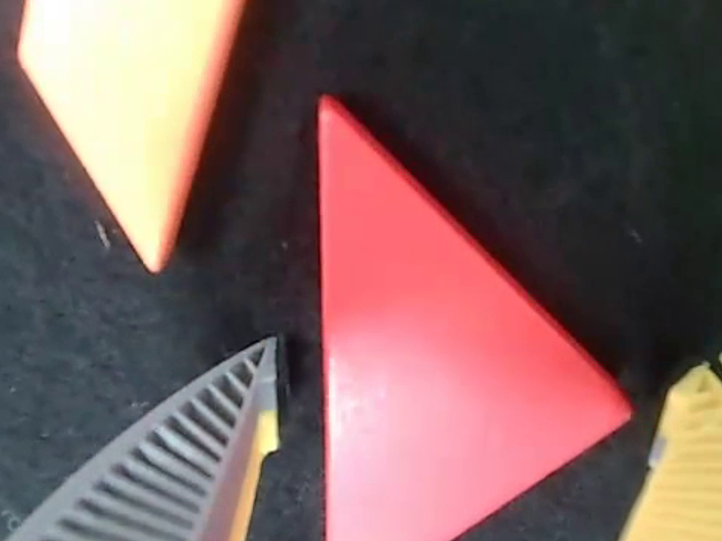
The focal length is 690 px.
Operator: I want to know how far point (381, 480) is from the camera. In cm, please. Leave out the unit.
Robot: 12.3
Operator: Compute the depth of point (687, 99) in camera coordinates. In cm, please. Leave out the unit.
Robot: 10.3
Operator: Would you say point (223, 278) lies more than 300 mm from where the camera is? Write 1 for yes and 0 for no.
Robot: 0
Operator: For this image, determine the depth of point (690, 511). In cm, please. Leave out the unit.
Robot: 8.9
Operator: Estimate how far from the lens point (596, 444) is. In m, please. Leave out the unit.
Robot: 0.128
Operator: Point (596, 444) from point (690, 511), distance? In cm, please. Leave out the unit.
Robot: 3.9
